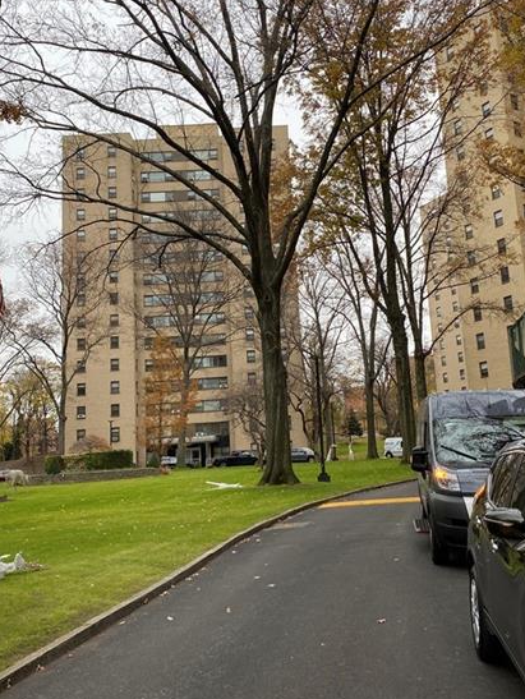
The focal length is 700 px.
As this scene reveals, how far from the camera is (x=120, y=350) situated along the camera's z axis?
79986 millimetres

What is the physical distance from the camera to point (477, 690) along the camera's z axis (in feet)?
15.6

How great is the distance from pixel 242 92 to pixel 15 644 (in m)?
16.6

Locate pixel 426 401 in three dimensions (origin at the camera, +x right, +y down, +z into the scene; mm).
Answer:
(2575, 820, 10945)

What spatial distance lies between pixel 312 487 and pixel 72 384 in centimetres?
6147

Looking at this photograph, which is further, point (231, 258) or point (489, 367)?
point (489, 367)

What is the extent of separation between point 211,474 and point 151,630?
91.9 feet

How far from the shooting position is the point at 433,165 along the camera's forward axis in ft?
94.7

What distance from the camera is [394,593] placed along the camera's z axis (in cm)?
779

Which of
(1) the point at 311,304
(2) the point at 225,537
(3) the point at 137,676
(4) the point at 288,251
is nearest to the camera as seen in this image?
(3) the point at 137,676

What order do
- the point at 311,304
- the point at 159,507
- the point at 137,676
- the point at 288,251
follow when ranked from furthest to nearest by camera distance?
the point at 311,304
the point at 288,251
the point at 159,507
the point at 137,676

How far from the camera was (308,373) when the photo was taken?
192 feet

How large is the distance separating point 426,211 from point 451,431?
977 inches

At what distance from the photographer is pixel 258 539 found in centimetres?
1311

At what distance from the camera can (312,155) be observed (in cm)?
2679

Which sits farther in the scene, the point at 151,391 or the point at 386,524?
the point at 151,391

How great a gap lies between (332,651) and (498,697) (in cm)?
163

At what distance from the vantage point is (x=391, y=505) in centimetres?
1741

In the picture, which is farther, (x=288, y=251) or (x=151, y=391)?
(x=151, y=391)

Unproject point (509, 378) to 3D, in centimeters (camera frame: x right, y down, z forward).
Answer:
(2250, 267, 6295)

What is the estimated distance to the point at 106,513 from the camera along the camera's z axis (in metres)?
19.7

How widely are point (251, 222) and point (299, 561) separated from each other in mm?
15225

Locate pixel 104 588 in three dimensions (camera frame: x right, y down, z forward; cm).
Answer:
(-195, 294, 895)
